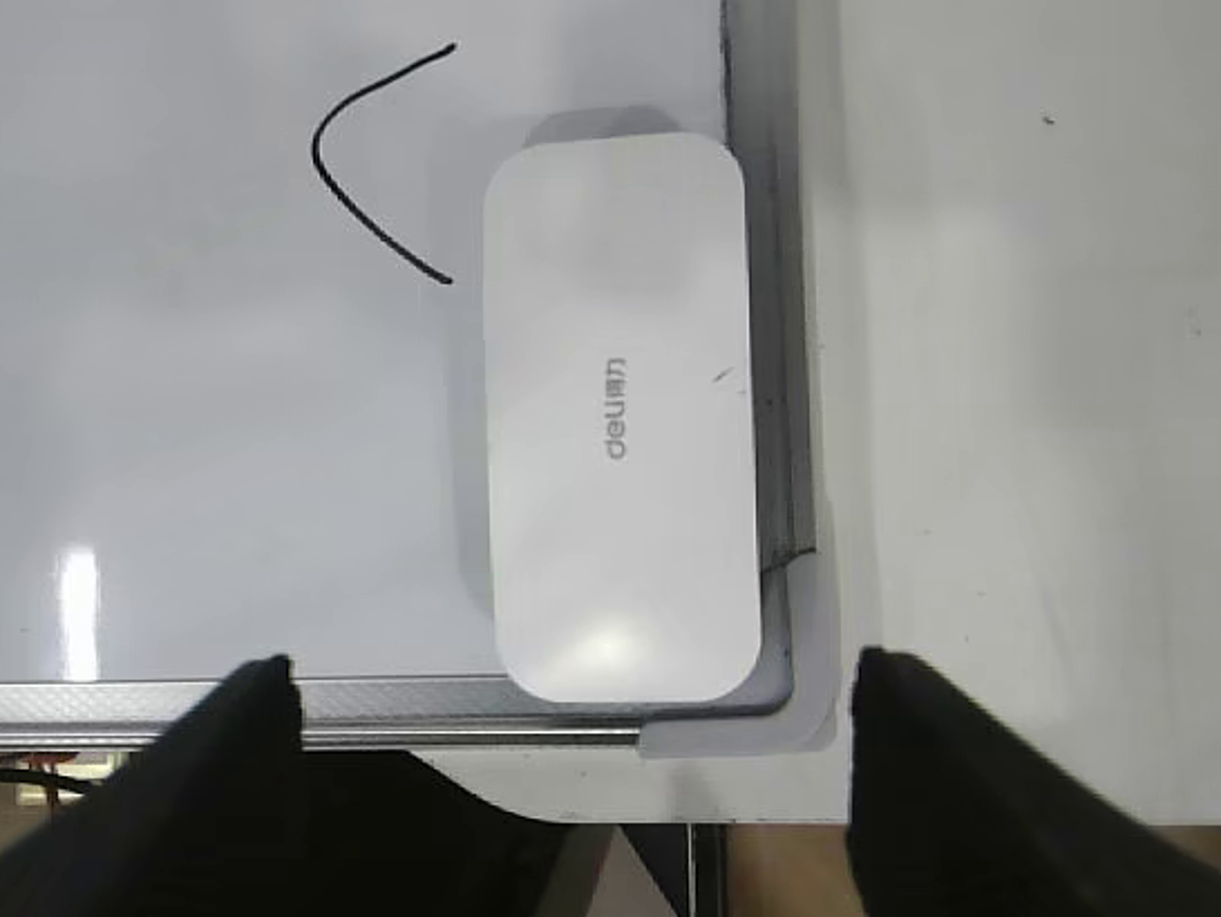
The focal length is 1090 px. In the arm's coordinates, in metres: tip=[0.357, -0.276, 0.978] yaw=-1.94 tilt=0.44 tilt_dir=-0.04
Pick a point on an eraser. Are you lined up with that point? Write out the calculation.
Eraser: at (627, 484)
Where the gripper would land: (641, 605)
Gap right in the picture ≈ -0.003 m
Gap up in the picture ≈ 0.027 m
Picture right, in the arm's axes = (cos(yaw), sin(yaw)) = (cos(-1.94), sin(-1.94)) = (-0.361, -0.933)
Picture up, in the arm's axes = (-sin(yaw), cos(yaw)) = (0.933, -0.361)
Move = gap right × picture right + gap up × picture up = -0.003 × (-0.361, -0.933) + 0.027 × (0.933, -0.361) = (0.026, -0.007) m
New position = tip + move = (0.357, -0.276) + (0.026, -0.007) = (0.383, -0.283) m
Length of the move = √(0.026² + (-0.007)²) = 0.027 m
Lined up (within 0.02 m)? 0.027 ≥ 0.02, so no
